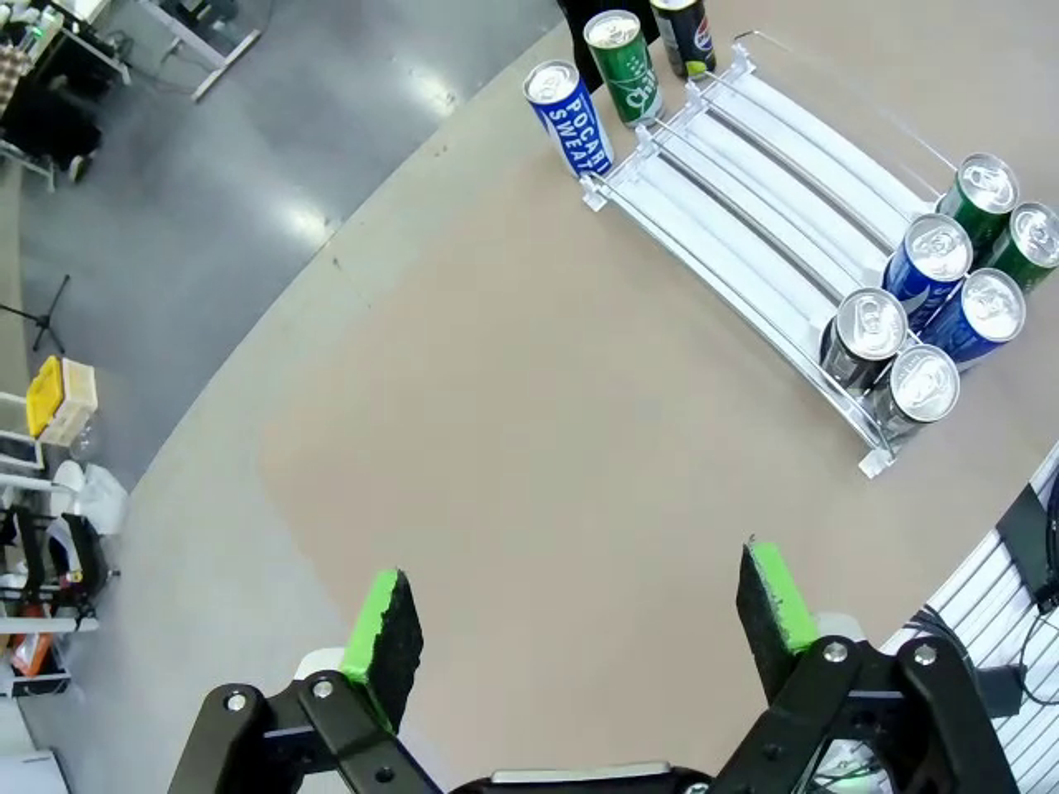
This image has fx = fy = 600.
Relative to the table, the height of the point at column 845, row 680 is 41.9cm.
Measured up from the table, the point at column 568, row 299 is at 0.0cm.
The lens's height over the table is 52.2cm.
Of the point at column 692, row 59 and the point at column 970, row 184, the point at column 970, row 184 is higher.
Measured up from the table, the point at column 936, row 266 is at 14.2cm.
